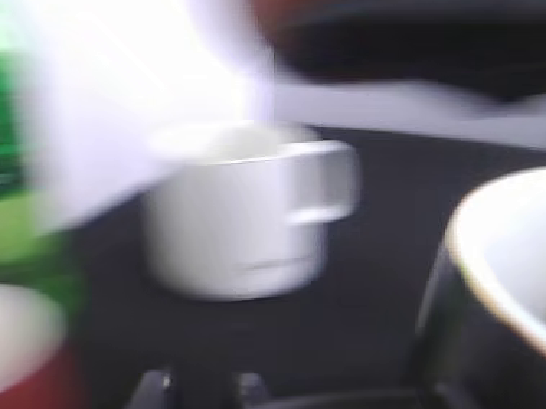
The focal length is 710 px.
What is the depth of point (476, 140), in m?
0.678
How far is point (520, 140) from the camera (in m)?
0.682
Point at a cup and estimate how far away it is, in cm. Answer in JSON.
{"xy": [249, 192], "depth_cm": 41.1}
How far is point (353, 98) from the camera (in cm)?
74.6
